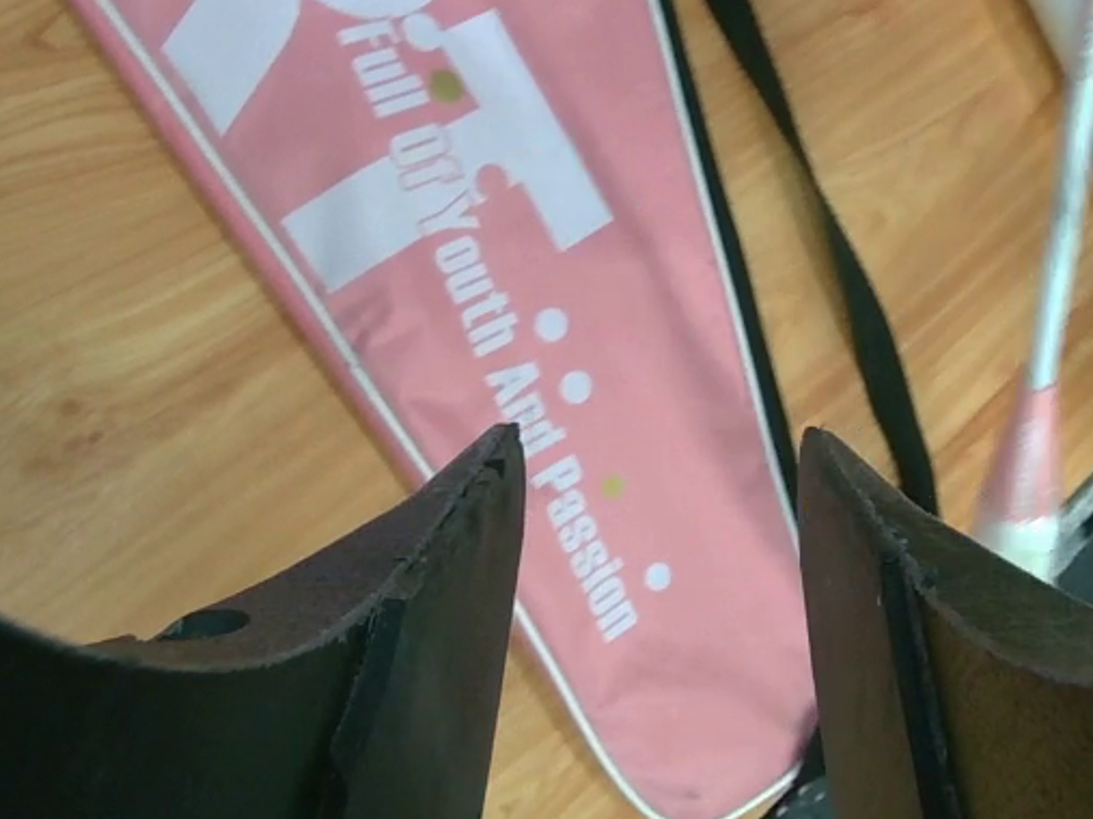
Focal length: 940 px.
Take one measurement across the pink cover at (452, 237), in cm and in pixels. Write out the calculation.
Physical size: about 15.7 cm
Endpoints: (309, 335), (674, 86)
Size in the image = sqrt((674 - 309)^2 + (335 - 86)^2) = 442 px
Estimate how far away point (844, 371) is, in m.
0.394
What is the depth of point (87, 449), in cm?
27.9
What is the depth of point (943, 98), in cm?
41.7
